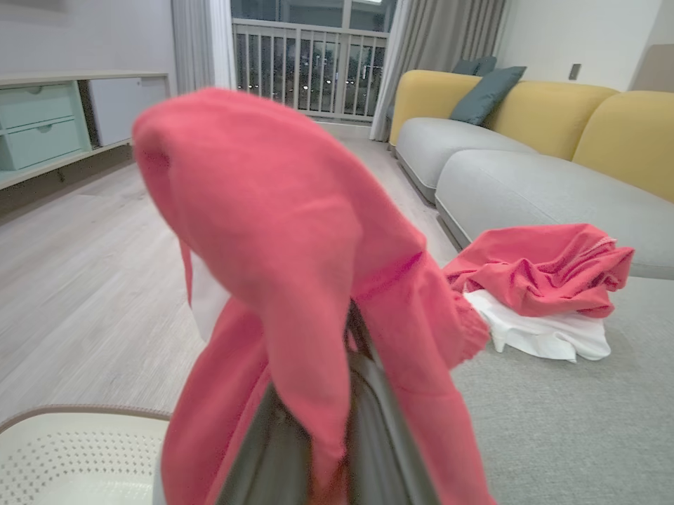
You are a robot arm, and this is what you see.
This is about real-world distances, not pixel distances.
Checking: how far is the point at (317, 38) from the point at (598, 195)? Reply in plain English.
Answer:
Estimated: 3.69 m.
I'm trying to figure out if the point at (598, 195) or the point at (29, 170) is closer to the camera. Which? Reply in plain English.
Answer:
Should be the point at (598, 195).
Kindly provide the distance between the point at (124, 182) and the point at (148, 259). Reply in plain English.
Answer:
approx 0.99 m
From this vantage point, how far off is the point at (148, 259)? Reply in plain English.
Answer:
It's about 1.20 m away.
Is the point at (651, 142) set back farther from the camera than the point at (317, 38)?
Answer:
No
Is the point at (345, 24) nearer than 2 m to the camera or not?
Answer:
No
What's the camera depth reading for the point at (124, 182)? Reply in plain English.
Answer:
Maybe 1.92 m.
